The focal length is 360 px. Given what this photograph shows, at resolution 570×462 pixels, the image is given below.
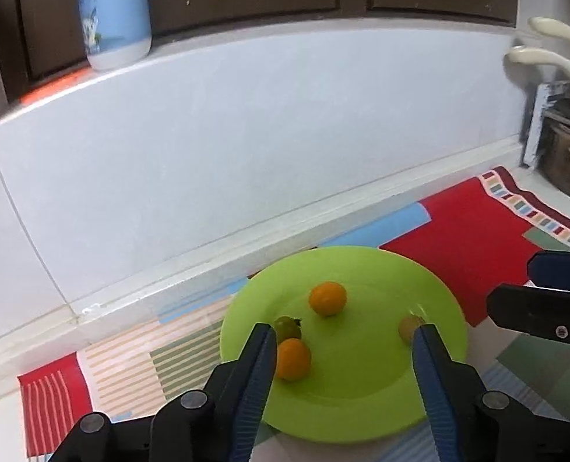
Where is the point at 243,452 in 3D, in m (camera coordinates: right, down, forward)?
(-0.012, 0.054, 0.076)

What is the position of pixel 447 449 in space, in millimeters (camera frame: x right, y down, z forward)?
(37, 53, 68)

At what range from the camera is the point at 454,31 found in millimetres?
354

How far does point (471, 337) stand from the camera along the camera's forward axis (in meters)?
0.29

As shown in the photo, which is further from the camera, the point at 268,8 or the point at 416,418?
the point at 268,8

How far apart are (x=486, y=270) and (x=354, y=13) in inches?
13.31

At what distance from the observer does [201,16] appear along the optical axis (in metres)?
0.30

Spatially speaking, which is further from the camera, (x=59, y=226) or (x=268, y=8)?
(x=268, y=8)

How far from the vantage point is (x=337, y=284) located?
1.074ft

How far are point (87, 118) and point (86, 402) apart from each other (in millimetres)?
251

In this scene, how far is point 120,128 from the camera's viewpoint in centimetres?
26.1

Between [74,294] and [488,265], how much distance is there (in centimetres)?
44.3

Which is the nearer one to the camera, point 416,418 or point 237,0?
point 416,418

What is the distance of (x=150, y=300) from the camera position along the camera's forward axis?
334 millimetres

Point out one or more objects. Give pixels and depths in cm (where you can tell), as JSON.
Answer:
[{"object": "lime-green plate", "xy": [348, 405], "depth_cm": 25.0}, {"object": "pale yellow fruit", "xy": [410, 324]}, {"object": "green fruit", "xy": [289, 326], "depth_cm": 29.8}]

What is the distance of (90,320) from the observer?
12.27 inches

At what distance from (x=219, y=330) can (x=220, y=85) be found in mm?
222

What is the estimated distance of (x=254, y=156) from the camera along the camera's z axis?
33.2 cm
